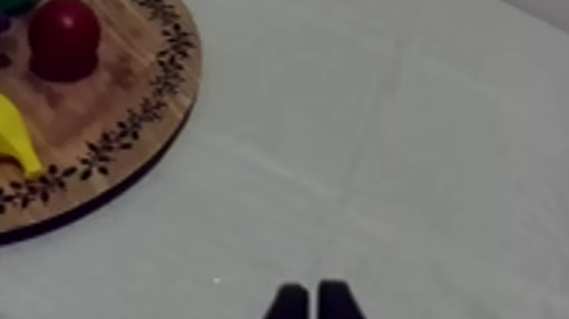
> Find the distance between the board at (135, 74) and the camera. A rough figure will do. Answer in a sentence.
The image puts the board at (135, 74) at a depth of 37cm.
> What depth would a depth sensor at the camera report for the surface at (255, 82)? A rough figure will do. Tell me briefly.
The depth of the surface at (255, 82) is 41cm.
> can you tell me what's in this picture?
a blurry view of a pale surface with a round, leaf-patterned wooden board holding a few colorful objects in the top left, and two dark gripper tips at the bottom edge.
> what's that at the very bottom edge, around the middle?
those look like the two dark tips of the gripper.
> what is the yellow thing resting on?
a round wooden board
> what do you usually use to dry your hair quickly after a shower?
a hair dryer
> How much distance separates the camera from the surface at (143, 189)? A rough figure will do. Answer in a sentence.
The distance between the lens and the surface at (143, 189) is 32cm.
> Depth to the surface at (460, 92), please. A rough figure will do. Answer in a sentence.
In camera coordinates, the surface at (460, 92) has a depth of 45cm.
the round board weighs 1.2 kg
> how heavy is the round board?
the round board weighs 1.2 kg.
